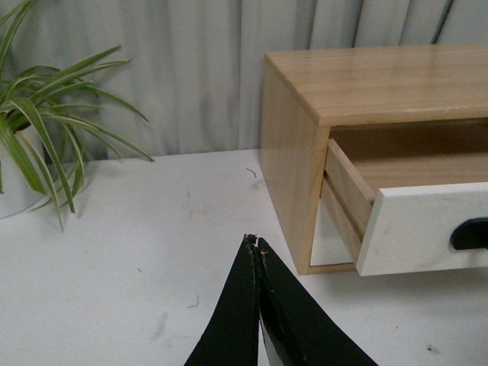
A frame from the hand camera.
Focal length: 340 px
<question>The drawer at column 424, row 228 closer than 16 cm to the fingertips?</question>
<answer>No</answer>
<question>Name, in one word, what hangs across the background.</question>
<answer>Curtain</answer>
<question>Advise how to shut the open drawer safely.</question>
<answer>Push gently on the middle of its front panel so it slides straight in, keeping the gripper clear of the gap.</answer>
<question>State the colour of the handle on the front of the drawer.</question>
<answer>The handle is black.</answer>
